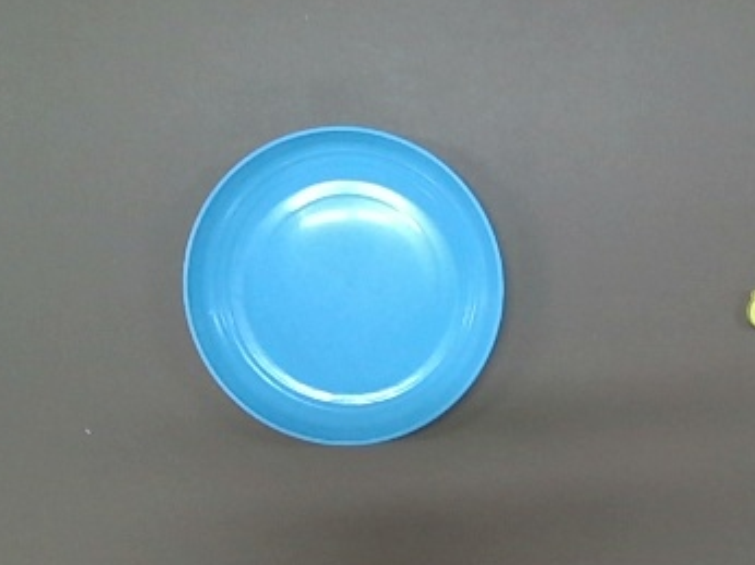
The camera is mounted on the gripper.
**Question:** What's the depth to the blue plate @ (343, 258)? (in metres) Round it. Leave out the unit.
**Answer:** 0.54

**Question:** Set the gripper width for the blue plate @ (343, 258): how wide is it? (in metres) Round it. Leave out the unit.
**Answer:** 0.20

